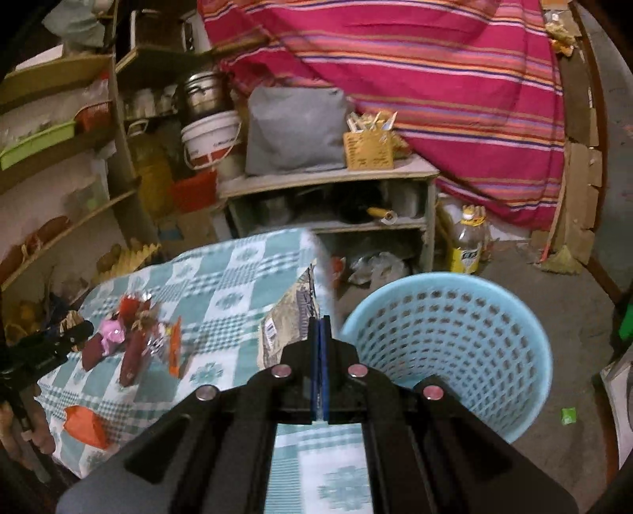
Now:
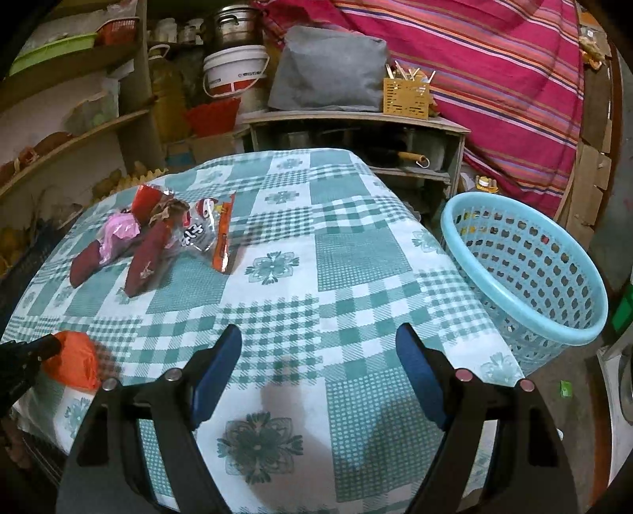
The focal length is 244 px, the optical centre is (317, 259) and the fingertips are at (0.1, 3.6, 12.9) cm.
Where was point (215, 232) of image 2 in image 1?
[168, 350]
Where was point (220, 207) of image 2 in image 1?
[170, 330]
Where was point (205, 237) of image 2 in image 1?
[163, 353]
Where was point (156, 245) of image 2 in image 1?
[135, 353]
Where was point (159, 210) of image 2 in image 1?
[137, 318]
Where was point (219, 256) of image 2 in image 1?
[173, 367]
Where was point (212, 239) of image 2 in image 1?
[167, 354]
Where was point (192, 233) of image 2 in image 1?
[156, 347]
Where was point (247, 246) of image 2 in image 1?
[195, 355]
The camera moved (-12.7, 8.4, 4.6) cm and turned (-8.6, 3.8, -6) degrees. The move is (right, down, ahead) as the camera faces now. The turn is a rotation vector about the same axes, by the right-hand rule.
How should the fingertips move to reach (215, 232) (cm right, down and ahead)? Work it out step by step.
Same point in image 1: (168, 350)
Lens distortion: too large to triangulate
Depth ≈ 21.9 cm
Right of the camera ≈ -9.7 cm
Down from the camera ≈ -2.6 cm
Offset = (right, down, depth) - fingertips = (-9.7, -2.6, 21.9) - (0.1, 3.6, 12.9) = (-9.8, -6.2, 9.0) cm
Between the fingers? no
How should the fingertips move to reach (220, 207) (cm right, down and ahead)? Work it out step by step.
Same point in image 1: (170, 330)
Lens distortion: too large to triangulate
Depth ≈ 22.4 cm
Right of the camera ≈ -9.6 cm
Down from the camera ≈ -5.1 cm
Offset = (right, down, depth) - fingertips = (-9.6, -5.1, 22.4) - (0.1, 3.6, 12.9) = (-9.7, -8.7, 9.5) cm
Between the fingers? no
